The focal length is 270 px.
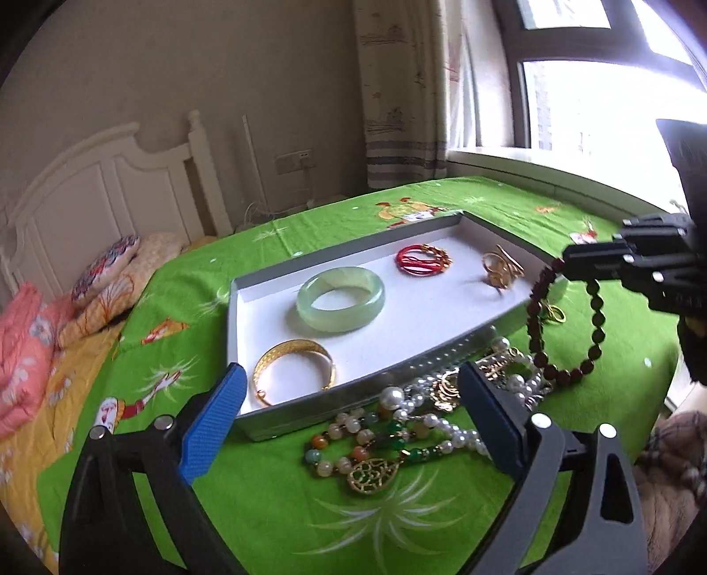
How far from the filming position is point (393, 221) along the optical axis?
15.92 inches

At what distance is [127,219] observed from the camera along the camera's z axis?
86.0 centimetres

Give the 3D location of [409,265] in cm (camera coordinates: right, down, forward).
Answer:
(5.9, -2.6, 27.9)

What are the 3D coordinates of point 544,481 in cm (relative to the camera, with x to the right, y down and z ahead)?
(4.6, 4.5, 4.0)

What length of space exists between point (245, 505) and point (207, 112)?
3.980ft

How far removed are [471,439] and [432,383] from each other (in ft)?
0.14

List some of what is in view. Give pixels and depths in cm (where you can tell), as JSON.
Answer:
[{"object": "green bedspread", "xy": [274, 500], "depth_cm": 11.3}, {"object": "gold ring", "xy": [502, 270]}, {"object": "dark red bead bracelet", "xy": [564, 332]}, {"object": "gold bangle", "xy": [294, 369]}, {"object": "red cord bracelet", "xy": [422, 261]}, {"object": "jade bangle", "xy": [340, 299]}]

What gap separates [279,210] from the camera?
1.11 meters

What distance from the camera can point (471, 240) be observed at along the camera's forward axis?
1.000 feet

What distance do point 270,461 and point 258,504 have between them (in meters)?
0.03

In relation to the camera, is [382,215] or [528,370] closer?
[528,370]

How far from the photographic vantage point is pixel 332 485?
4.74 inches

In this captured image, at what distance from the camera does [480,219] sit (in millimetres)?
293

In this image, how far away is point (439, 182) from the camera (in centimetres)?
58.1

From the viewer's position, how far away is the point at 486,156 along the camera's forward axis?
0.59m

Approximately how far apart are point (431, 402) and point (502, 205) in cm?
40.5

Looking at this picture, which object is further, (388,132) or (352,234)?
(388,132)
